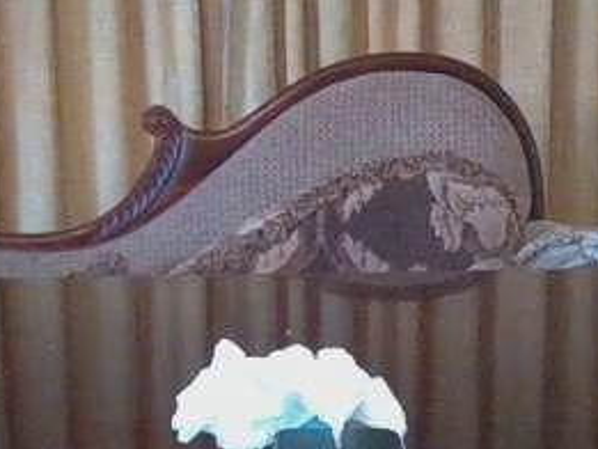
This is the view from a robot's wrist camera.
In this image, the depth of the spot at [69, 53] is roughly 7.8 ft.
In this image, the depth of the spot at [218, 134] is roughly 6.3 ft.
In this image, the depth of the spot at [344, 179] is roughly 5.5 ft.
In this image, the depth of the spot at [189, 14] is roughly 7.7 ft.
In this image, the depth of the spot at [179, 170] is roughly 6.3 ft.
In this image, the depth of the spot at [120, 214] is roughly 6.2 ft.
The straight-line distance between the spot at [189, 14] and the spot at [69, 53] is 1.1 ft.
